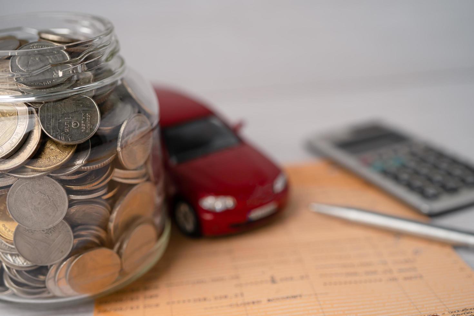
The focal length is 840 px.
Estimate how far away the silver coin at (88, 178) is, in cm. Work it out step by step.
Endpoints: (61, 184), (113, 168)
True size: about 2.0 cm
Apparent size = sqrt((113 - 61)^2 + (184 - 168)^2) = 54 px
Depth = focal length * true size / apparent size = 840 * 2.0 / 54 = 31.1 cm
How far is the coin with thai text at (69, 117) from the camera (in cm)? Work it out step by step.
Endpoints: (38, 118), (100, 118)
True size: about 2.3 cm
Apparent size = 100 - 38 = 62 px
Depth = focal length * true size / apparent size = 840 * 2.3 / 62 = 31.2 cm
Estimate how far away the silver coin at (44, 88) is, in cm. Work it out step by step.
Endpoints: (19, 88), (75, 82)
True size: about 2.1 cm
Apparent size = sqrt((75 - 19)^2 + (88 - 82)^2) = 56 px
Depth = focal length * true size / apparent size = 840 * 2.1 / 56 = 31.5 cm
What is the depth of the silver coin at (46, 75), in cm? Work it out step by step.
Endpoints: (16, 82), (69, 66)
True size: about 2.1 cm
Apparent size = sqrt((69 - 16)^2 + (82 - 66)^2) = 55 px
Depth = focal length * true size / apparent size = 840 * 2.1 / 55 = 32.1 cm
